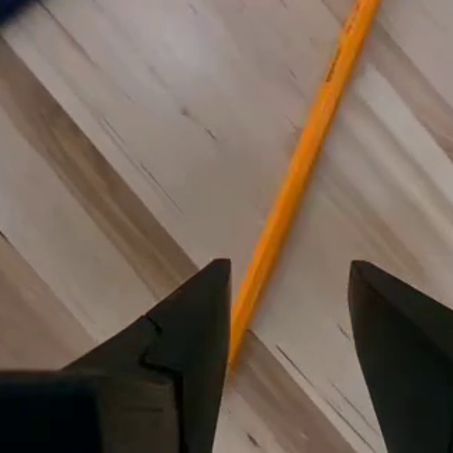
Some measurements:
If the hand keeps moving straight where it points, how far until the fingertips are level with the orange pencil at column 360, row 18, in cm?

6.5 cm.

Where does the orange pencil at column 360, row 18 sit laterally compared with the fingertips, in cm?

2.4 cm right.

